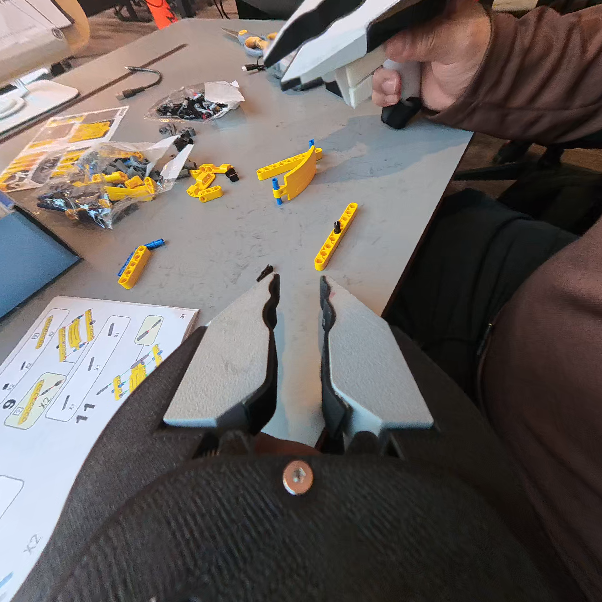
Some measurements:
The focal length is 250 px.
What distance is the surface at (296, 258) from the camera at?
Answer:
Roughly 200 mm
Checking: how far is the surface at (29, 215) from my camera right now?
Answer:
Roughly 184 mm
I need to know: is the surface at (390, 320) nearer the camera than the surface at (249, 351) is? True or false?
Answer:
False
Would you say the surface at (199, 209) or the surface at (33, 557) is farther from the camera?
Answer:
The surface at (199, 209)
